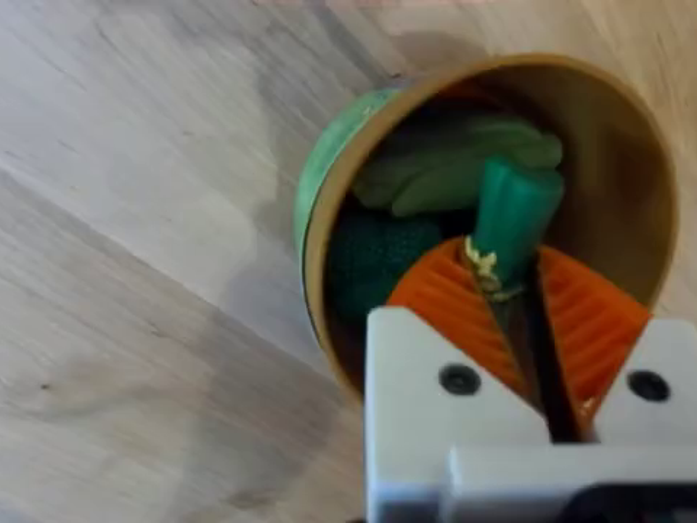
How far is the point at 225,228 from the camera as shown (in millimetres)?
239

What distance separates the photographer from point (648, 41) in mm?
261

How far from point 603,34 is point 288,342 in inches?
8.49

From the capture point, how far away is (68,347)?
23.7 cm

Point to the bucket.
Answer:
(630, 160)

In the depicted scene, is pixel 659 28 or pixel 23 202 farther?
pixel 659 28

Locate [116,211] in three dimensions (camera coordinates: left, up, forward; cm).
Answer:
(9.7, 2.1, 22.5)

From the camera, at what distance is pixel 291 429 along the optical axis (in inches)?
11.01

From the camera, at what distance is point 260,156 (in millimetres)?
233

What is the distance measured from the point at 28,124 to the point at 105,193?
0.120 feet

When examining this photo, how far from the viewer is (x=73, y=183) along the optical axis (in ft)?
0.71

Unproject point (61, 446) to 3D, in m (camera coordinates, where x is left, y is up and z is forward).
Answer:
(0.134, -0.087, 0.251)

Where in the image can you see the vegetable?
[510, 218]

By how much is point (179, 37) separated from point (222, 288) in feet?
0.35

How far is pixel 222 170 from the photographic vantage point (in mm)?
231

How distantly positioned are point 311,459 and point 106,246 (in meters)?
0.15

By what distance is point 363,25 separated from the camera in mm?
227
